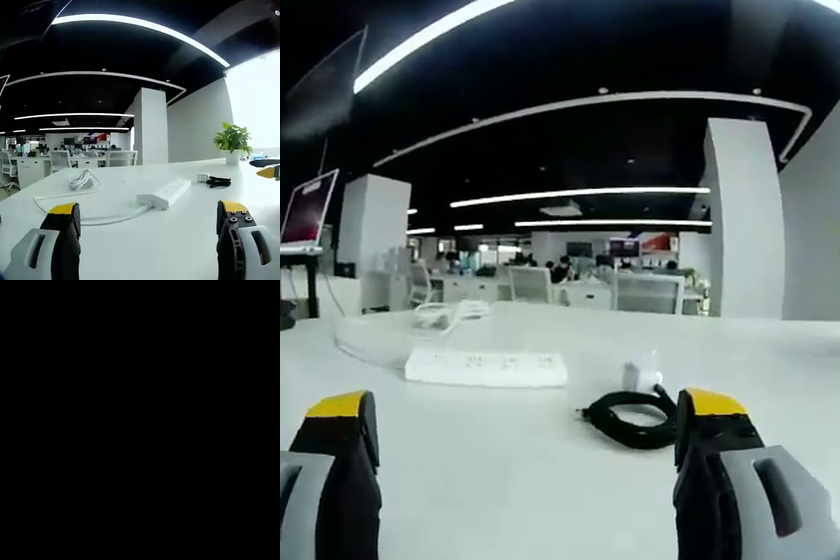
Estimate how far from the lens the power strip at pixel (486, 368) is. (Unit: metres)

0.32

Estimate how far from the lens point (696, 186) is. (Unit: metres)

4.32

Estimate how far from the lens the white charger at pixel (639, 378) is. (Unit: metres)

0.29

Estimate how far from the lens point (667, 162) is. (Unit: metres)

3.65

